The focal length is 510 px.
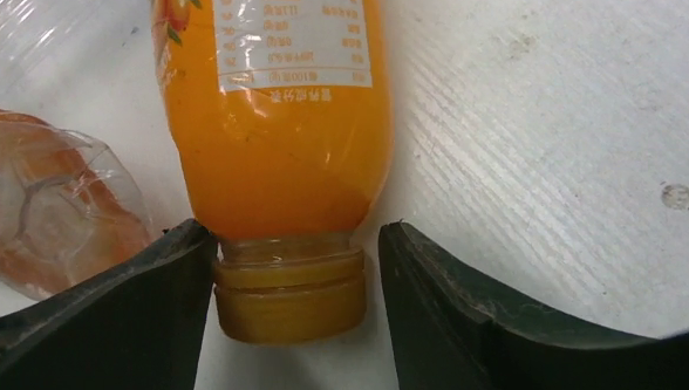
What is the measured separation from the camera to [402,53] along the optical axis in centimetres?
16.2

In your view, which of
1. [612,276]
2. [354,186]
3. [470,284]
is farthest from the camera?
[612,276]

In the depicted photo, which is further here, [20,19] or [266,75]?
[20,19]

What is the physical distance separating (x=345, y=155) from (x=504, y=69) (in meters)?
0.068

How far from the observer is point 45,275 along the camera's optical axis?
0.124m

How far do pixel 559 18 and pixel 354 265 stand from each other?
0.096 metres

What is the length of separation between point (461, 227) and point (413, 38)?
0.062 m

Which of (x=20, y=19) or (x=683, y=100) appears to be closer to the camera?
(x=683, y=100)

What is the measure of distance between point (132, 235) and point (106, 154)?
0.080 ft

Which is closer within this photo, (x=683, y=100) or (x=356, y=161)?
(x=356, y=161)

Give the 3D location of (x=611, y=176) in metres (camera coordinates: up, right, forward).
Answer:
(0.005, 0.072, 0.143)

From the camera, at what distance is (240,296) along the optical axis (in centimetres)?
12.0

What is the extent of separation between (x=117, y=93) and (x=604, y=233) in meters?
0.170

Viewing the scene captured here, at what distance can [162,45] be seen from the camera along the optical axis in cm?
11.3

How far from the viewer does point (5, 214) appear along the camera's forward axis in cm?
11.1

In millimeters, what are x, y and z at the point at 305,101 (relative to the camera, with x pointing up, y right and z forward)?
(20, -9, 109)

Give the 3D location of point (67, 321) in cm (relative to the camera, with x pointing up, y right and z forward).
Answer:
(-1.9, -4.1, 7.2)

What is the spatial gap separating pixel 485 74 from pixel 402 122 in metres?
0.028

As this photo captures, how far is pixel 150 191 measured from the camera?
17.7cm

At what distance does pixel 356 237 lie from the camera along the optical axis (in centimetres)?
15.8

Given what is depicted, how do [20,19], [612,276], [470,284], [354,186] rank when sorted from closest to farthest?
[470,284], [354,186], [612,276], [20,19]

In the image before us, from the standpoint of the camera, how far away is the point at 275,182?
0.111 m

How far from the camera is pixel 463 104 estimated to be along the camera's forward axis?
15.5 cm
